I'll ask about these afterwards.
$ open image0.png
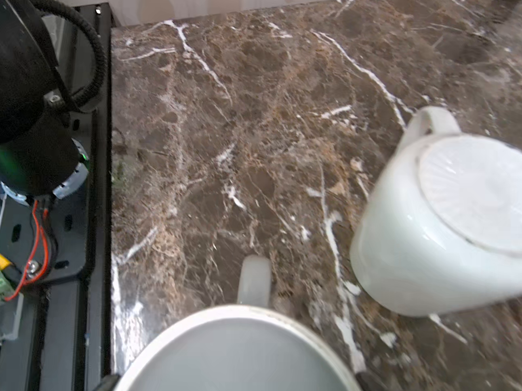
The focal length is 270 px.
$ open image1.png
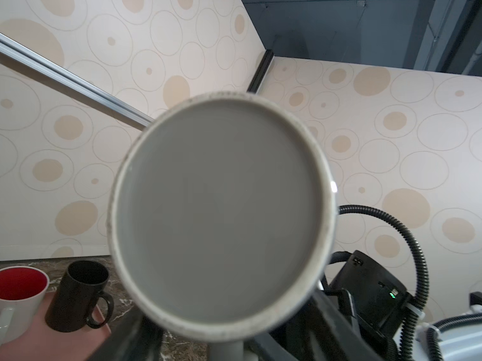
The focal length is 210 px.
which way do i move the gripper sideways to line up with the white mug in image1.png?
Left

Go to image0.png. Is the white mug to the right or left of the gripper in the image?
Right

